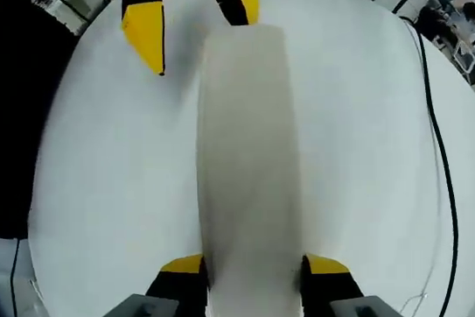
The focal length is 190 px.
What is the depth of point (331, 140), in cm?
13.0
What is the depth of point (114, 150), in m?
0.129
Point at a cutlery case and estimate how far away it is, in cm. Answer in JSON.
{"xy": [248, 180], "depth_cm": 9.8}
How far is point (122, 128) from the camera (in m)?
0.131
